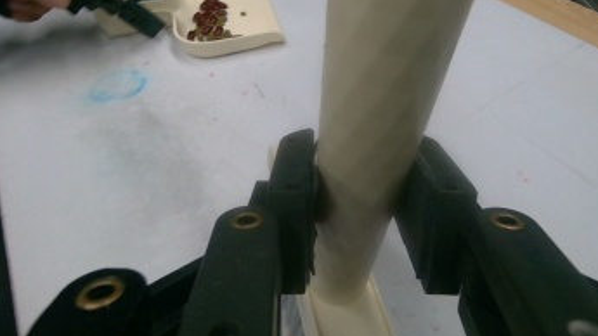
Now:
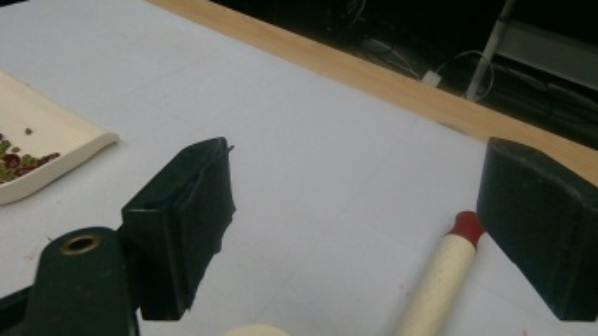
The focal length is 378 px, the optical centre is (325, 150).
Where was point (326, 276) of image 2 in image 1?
[454, 151]
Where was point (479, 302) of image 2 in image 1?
[597, 205]
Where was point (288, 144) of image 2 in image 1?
hidden
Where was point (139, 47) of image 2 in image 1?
out of view
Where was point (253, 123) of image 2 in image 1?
hidden
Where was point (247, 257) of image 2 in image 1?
hidden
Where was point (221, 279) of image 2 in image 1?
hidden
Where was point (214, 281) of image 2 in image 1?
hidden
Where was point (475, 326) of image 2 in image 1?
[586, 221]
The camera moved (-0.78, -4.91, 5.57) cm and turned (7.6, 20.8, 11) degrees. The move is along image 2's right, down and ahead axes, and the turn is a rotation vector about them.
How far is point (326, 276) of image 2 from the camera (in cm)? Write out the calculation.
Same point in image 1: (454, 151)
Lens distortion: small
Without the rotation = (454, 151) rotated by (-7.6, -20.8, -11) degrees = (316, 190)
Parallax in y = 190 - 276 = -86 px
Pixels from centre = 190 - 150 = 40 px
Depth = (focal length × move down - pixels from centre × move ahead) / parallax = (378 × (-4.91) - 40 × 5.57) / (-86) = (-1855.98 - 222.8) / (-86) = -2078.78 / (-86) = 24.2 cm
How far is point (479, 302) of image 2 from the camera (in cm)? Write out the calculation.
Same point in image 1: (597, 205)
Lens distortion: small
Without the rotation = (597, 205) rotated by (-7.6, -20.8, -11) degrees = (438, 210)
Parallax in y = 210 - 302 = -92 px
Pixels from centre = 210 - 150 = 60 px
Depth = (focal length × move down - pixels from centre × move ahead) / parallax = (378 × (-4.91) - 60 × 5.57) / (-92) = (-1855.98 - 334.2) / (-92) = -2190.18 / (-92) = 23.8 cm
